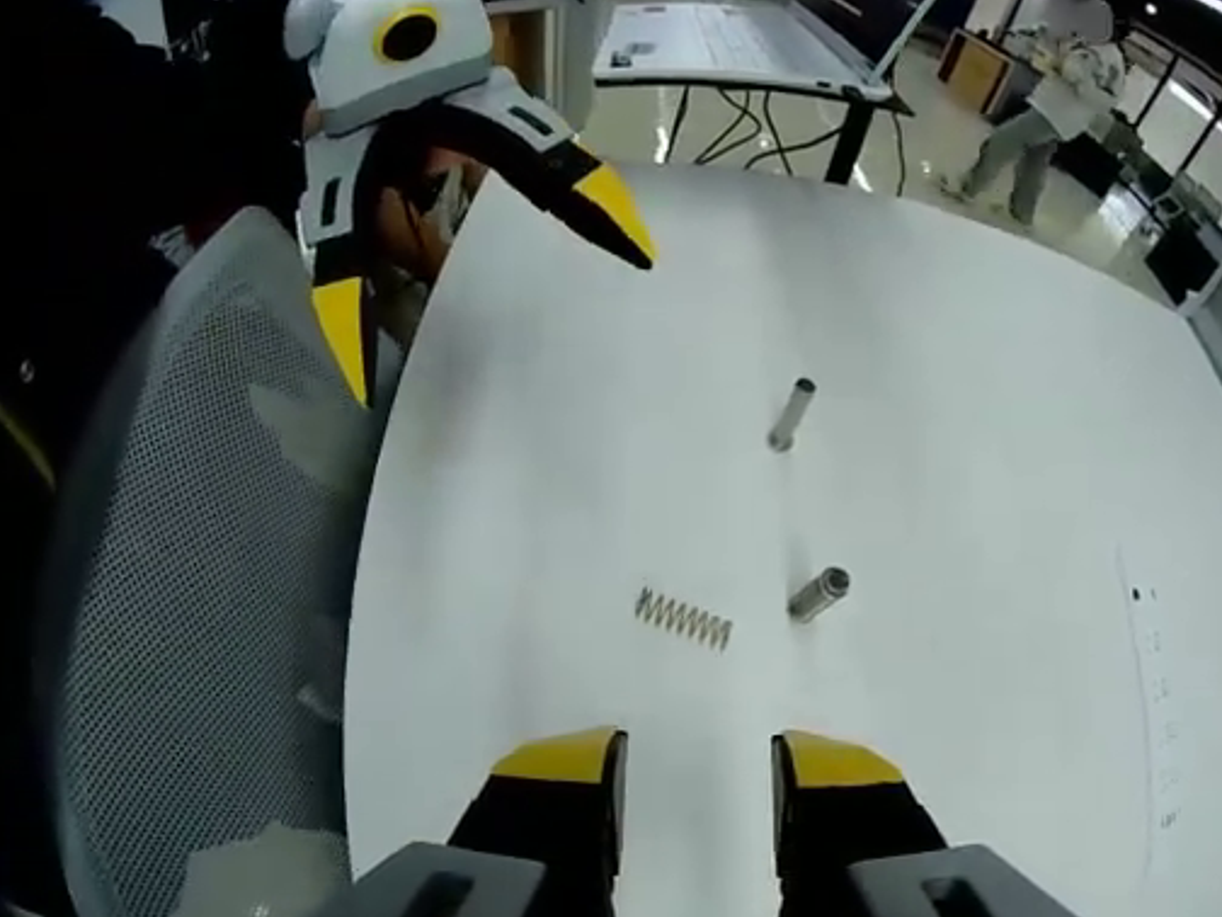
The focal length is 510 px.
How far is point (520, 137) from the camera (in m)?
0.164
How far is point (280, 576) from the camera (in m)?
0.234
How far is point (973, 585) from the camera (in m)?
0.300
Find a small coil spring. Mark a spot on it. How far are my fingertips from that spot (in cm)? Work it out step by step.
Where the fingertips would meet: at (706, 747), depth ≈ 12.5 cm
Small coil spring: at (665, 612), depth ≈ 27.1 cm
Ahead = object depth - fingertip depth = 27.1 - 12.5 = 14.6 cm
Right of the fingertips ≈ -1.8 cm
Down from the fingertips ≈ -0.9 cm
Straight-line distance = √(ahead² + right² + down²) = √(14.6² + (-1.8)² + (-0.9)²) = 14.7 cm
